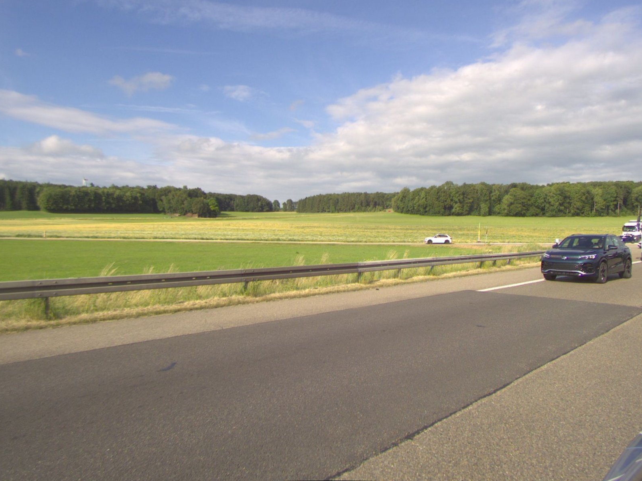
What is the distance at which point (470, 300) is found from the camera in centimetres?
928

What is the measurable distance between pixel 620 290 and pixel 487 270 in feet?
19.8

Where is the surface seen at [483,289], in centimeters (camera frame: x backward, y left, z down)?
(-1144, -473, 137)

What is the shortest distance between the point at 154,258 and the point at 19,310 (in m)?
37.7

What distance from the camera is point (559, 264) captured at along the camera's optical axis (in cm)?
1346

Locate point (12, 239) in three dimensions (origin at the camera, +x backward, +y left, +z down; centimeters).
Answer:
(-7987, 6030, -16)

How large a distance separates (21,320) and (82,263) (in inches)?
1353

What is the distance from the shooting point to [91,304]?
34.1 ft

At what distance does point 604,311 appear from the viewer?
7825 millimetres

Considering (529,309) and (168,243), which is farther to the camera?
(168,243)

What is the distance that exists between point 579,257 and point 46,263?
41594 millimetres

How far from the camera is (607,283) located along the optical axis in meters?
12.3

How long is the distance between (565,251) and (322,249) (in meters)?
44.0

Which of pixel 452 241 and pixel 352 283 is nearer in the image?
pixel 352 283

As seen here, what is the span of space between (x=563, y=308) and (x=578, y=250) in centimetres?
616

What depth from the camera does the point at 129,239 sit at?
76.1 m

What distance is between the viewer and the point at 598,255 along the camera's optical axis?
503 inches

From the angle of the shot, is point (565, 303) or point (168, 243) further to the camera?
point (168, 243)

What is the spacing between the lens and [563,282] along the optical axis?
42.4 feet

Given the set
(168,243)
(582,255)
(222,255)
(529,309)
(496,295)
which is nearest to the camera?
(529,309)

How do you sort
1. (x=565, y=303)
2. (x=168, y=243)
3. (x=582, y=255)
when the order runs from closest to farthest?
(x=565, y=303)
(x=582, y=255)
(x=168, y=243)

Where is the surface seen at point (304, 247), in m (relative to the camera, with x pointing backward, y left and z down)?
(-62.32, 2.57, 1.02)

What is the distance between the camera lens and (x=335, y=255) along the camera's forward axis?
4578 centimetres
